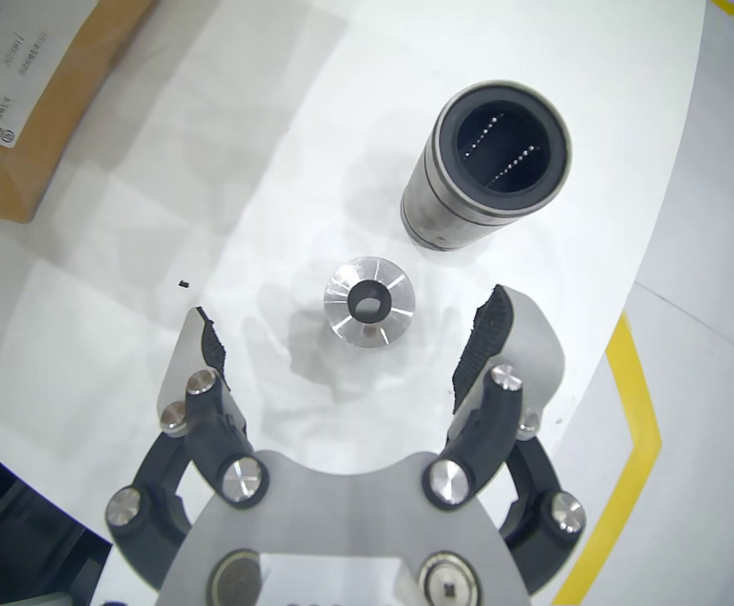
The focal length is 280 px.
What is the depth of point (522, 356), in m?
0.080
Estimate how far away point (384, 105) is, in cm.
16.5
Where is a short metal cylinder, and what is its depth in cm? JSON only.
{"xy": [495, 158], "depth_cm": 11.7}
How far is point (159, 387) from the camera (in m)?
0.165
